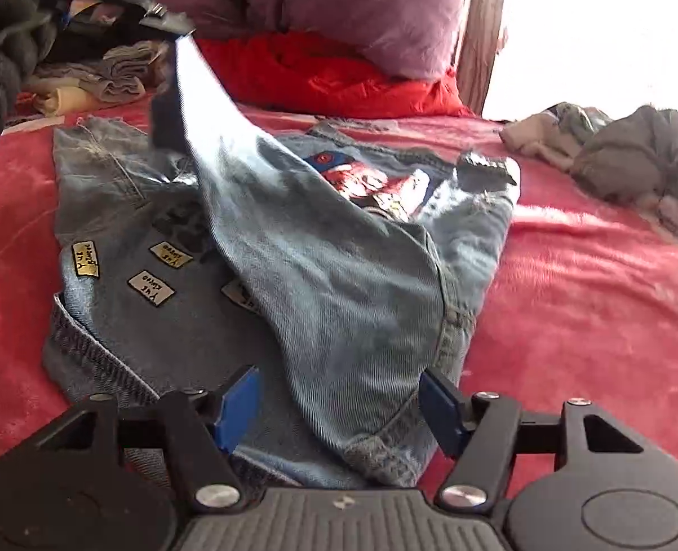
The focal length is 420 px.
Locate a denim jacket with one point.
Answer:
(289, 256)

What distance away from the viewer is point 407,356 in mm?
193

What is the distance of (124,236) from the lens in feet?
0.82

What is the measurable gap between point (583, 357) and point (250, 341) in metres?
0.19

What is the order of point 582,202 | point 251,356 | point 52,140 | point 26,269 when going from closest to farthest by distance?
point 251,356, point 26,269, point 52,140, point 582,202

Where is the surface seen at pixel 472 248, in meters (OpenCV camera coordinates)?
(0.092, -0.018, 0.278)

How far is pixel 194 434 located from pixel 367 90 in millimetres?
740

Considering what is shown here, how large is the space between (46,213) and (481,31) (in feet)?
7.43

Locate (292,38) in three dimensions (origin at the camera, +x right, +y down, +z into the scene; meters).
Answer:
(-0.088, -0.443, 0.695)

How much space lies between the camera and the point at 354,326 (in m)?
0.20

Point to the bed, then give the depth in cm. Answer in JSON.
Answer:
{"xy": [598, 289], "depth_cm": 29.1}

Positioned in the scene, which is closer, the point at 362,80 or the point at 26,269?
the point at 26,269

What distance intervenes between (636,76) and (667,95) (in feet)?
0.99

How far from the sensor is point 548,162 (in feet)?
2.19

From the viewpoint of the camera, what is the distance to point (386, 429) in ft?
0.52

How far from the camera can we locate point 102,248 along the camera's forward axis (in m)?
0.23

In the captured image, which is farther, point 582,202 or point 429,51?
point 429,51

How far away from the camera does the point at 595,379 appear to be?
20.6cm

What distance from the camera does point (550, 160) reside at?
25.92 inches
